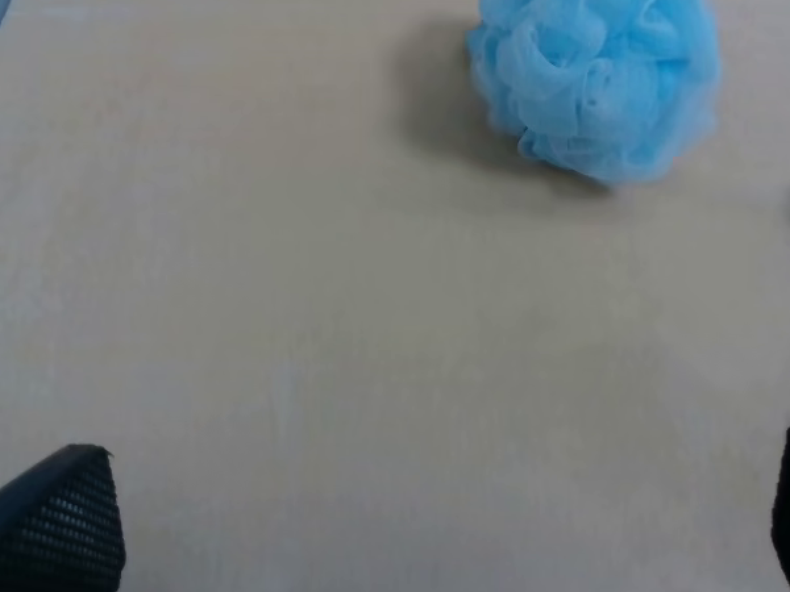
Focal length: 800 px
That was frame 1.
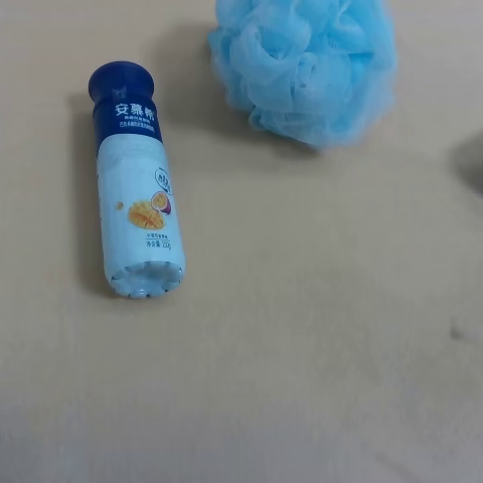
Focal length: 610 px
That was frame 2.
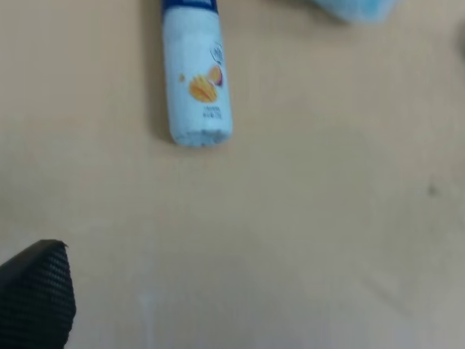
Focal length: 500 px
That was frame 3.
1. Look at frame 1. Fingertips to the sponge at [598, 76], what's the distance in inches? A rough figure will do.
13
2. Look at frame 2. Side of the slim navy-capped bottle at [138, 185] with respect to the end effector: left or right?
left
